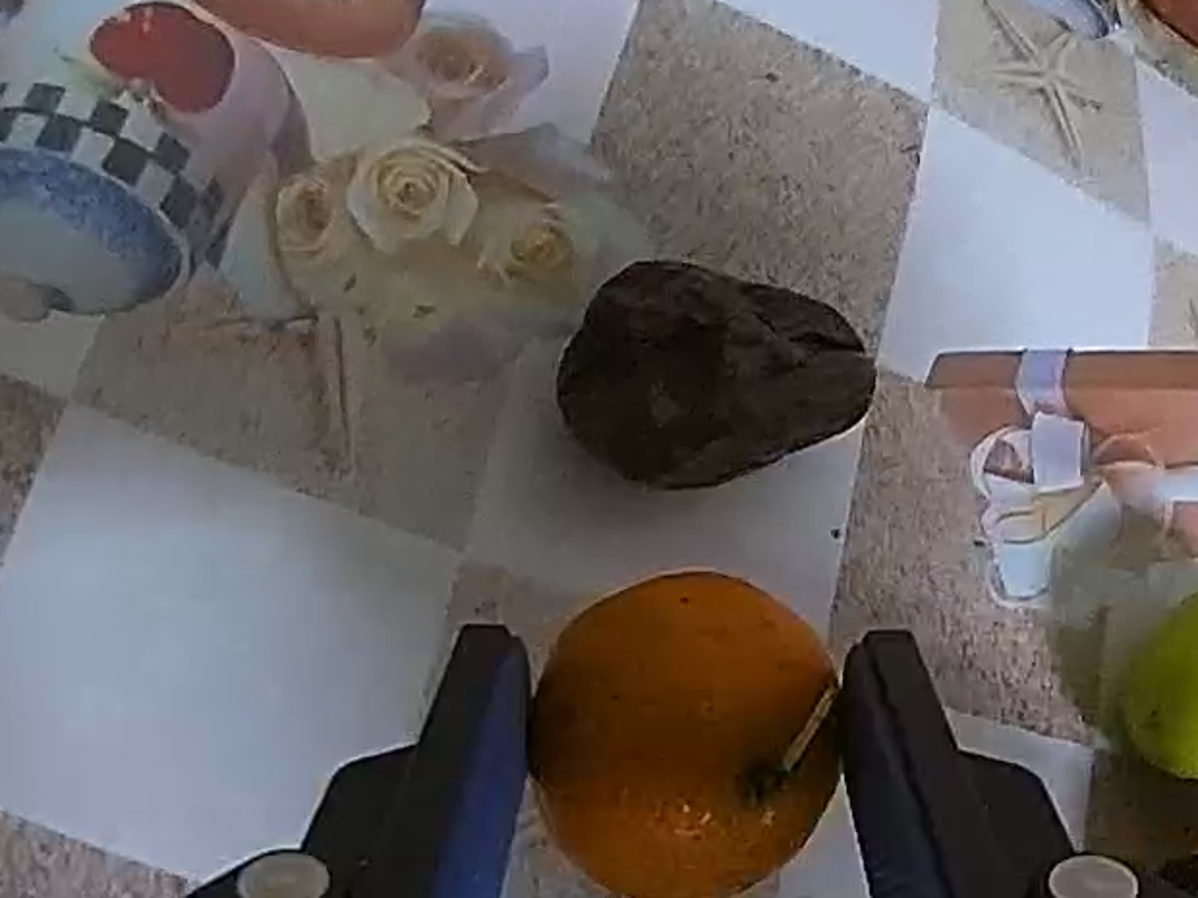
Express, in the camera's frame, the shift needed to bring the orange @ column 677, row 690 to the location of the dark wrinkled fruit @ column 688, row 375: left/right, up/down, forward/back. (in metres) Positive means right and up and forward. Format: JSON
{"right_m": 0.002, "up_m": 0.029, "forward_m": 0.064}

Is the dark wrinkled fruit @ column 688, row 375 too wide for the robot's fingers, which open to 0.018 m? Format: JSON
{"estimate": true}

